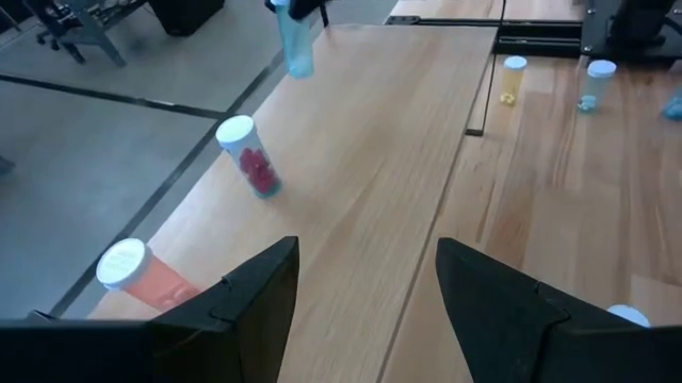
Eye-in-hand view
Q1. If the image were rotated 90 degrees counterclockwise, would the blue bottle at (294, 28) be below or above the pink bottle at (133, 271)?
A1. Above.

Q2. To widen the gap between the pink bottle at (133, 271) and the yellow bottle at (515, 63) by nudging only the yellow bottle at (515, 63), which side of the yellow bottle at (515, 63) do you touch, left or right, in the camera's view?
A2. Left.

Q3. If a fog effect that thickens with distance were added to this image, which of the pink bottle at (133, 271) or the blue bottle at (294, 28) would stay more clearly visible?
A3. The pink bottle.

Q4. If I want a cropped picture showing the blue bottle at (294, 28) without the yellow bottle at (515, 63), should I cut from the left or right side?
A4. Right.

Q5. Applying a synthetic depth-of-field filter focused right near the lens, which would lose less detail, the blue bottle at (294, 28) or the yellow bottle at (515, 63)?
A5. The blue bottle.

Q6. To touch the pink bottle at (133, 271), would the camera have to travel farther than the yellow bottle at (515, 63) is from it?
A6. No.

